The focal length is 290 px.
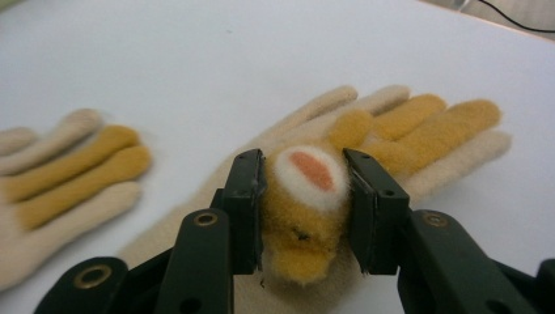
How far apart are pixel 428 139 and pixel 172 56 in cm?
19.3

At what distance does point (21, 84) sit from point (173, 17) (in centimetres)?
12.6

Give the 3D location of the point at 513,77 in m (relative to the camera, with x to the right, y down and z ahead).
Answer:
(0.169, -0.056, 0.201)

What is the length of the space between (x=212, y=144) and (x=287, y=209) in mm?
106

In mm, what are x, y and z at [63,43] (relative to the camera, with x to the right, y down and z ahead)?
(-176, -93, 233)

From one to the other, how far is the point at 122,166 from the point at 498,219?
0.663ft

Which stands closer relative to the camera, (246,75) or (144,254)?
(144,254)

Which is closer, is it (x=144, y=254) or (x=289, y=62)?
(x=144, y=254)

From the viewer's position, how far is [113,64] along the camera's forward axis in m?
0.219

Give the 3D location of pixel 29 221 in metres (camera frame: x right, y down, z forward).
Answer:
(-0.121, 0.032, 0.138)

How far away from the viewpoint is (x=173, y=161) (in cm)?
17.1

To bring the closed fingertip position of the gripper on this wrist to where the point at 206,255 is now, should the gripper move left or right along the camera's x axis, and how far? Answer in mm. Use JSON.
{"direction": "left", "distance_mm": 23}

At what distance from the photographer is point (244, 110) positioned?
19.1 centimetres

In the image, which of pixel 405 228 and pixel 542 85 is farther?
pixel 542 85

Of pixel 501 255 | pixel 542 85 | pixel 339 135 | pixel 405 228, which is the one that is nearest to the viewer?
pixel 405 228

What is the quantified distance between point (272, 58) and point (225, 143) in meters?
0.084

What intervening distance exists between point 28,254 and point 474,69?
293 mm

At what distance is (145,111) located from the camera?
7.60 inches

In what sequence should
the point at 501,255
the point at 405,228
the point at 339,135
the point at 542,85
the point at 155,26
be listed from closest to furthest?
the point at 405,228 < the point at 339,135 < the point at 501,255 < the point at 542,85 < the point at 155,26

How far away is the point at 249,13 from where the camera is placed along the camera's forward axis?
0.252m

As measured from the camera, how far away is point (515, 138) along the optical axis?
0.568ft

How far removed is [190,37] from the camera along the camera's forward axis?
235 mm

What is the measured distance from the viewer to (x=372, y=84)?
20.1cm

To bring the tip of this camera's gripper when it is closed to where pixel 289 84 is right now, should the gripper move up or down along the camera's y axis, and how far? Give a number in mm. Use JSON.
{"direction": "up", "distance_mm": 58}

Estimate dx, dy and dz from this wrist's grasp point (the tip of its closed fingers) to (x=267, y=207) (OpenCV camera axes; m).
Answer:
(-0.012, 0.009, -0.027)

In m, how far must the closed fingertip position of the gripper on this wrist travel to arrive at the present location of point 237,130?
0.081

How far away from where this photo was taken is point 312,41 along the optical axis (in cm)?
22.9
